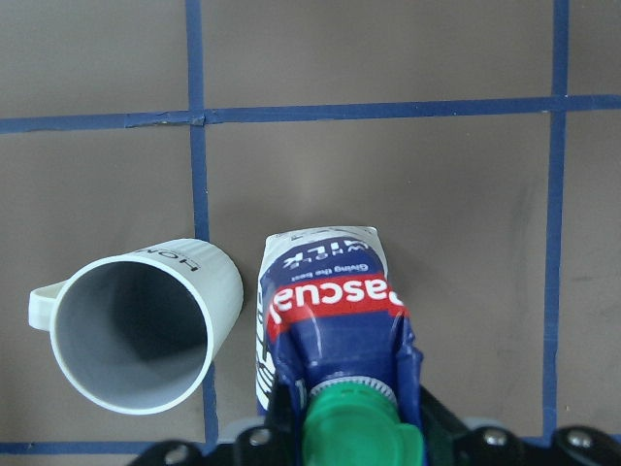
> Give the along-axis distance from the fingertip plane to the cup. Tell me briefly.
Looks like 0.144 m.
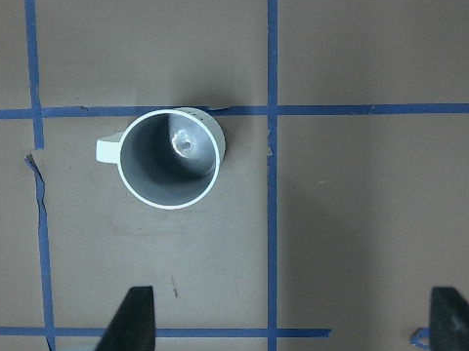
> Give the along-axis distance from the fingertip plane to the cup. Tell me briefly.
Looks like 0.304 m.
